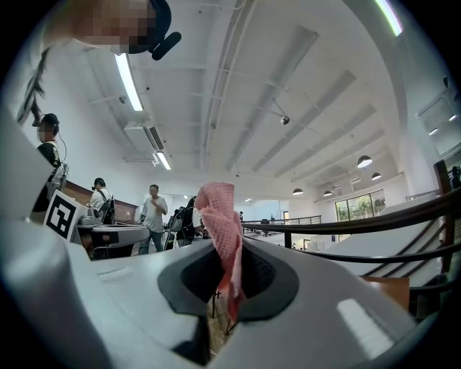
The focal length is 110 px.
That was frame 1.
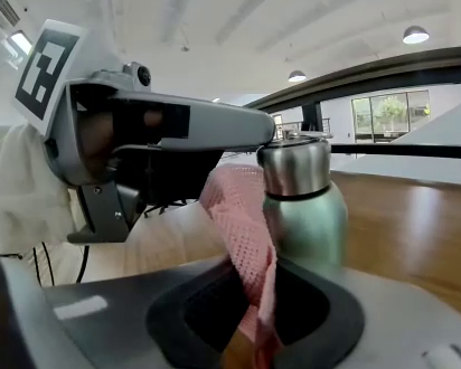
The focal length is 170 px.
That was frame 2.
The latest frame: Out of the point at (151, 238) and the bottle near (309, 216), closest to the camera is the bottle near (309, 216).
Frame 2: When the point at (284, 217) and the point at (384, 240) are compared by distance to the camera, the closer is the point at (284, 217).
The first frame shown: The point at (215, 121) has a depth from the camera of 9 feet.
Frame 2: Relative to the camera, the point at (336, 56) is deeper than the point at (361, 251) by 13 feet.
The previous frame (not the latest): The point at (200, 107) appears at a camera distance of 8 feet.
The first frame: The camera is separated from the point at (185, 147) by 12 feet.
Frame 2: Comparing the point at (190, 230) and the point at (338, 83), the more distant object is the point at (338, 83).
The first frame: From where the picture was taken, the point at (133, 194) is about 13 feet away.
